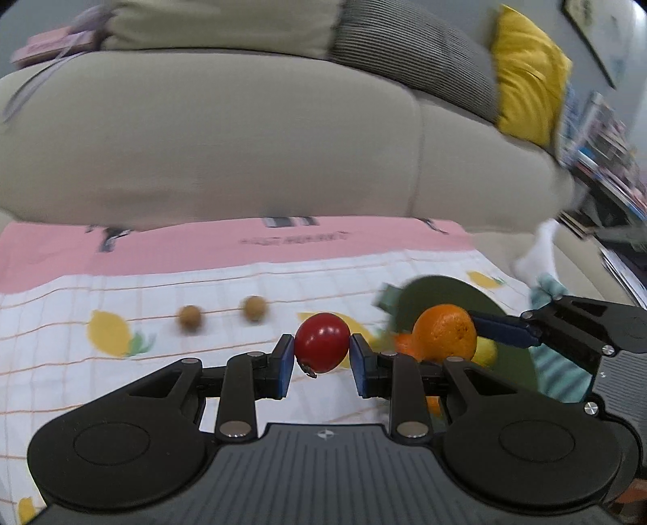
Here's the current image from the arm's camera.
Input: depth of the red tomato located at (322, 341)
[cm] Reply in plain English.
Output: Roughly 14.2cm from the viewpoint.
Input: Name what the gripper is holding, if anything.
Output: The gripper is holding a small, shiny red tomato between its fingertips.
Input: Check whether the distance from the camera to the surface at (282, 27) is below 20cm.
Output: No.
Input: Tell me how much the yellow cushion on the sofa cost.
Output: I can't tell what the yellow cushion cost from a photo.
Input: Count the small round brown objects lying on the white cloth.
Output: There are two small round brown objects on the cloth.
